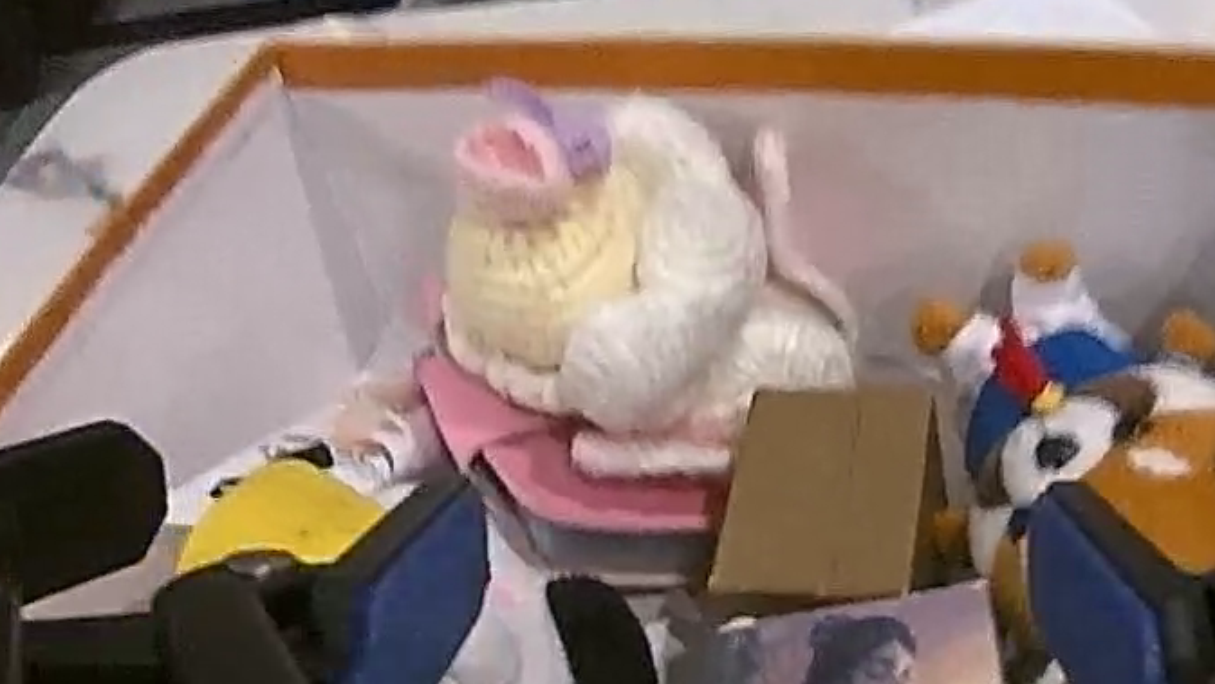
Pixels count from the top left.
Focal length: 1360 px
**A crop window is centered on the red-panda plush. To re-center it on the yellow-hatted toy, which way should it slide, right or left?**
Left

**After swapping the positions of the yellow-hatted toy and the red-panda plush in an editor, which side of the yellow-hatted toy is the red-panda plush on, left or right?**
Left

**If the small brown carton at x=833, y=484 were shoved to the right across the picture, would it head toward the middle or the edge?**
The edge

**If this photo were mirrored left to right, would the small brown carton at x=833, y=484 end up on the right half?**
No

